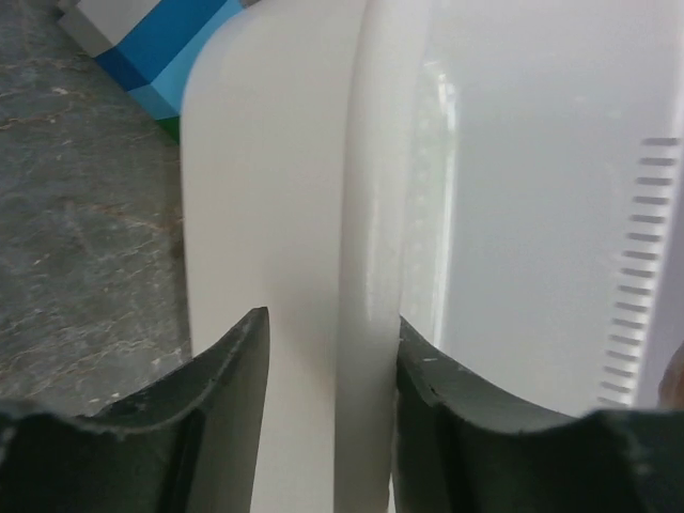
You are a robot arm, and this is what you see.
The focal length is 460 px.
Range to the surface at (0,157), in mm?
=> 192
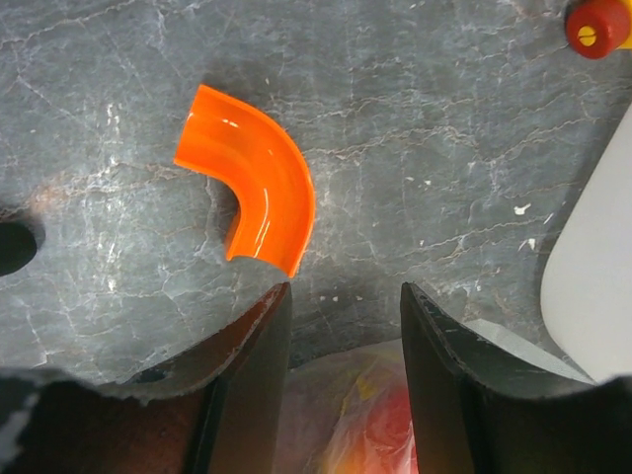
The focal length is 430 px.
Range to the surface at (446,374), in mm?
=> 76
